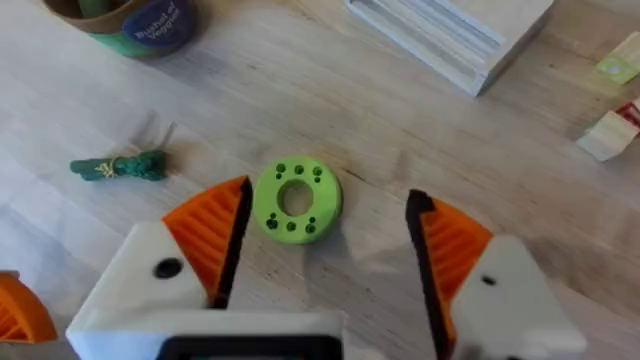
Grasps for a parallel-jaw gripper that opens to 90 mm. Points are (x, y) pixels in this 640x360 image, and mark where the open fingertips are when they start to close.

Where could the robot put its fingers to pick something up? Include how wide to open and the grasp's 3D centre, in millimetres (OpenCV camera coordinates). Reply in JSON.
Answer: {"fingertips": [[124, 186], [125, 151]], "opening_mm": 41, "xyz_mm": [-226, -6, 415]}

